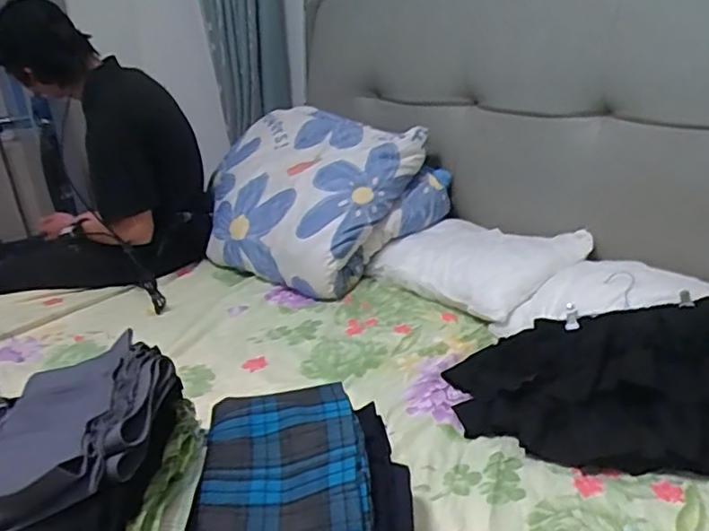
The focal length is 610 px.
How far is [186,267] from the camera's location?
5.101 feet

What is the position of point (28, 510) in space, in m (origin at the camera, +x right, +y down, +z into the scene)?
(-0.293, 0.220, 0.547)

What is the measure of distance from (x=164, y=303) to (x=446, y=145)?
752 mm

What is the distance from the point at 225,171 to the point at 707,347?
1.209 meters

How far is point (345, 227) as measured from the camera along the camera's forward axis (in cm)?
133.1

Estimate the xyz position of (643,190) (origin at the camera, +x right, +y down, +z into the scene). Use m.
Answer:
(0.547, -0.142, 1.150)

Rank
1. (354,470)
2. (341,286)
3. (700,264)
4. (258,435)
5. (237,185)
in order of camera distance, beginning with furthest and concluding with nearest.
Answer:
(237,185) > (341,286) > (700,264) > (258,435) > (354,470)

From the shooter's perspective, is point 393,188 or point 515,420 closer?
point 515,420

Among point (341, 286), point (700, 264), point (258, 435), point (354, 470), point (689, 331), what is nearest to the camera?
point (354, 470)

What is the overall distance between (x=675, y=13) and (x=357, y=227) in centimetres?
72.4

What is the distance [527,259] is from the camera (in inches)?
48.38

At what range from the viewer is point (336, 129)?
154.6cm

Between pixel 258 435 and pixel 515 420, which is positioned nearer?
pixel 258 435

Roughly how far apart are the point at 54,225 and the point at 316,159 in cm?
69.0

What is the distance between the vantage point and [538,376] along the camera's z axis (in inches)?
37.03

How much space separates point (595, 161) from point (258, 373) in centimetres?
78.7

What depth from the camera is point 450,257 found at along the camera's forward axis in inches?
51.19

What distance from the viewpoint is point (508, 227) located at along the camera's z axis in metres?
1.393

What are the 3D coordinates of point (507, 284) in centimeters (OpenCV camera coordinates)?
(29.7, 3.7, 118.1)

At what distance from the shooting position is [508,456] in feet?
2.835

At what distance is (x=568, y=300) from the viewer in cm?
107.0

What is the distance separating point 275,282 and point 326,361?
37.0cm

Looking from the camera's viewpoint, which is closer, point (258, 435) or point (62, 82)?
point (258, 435)
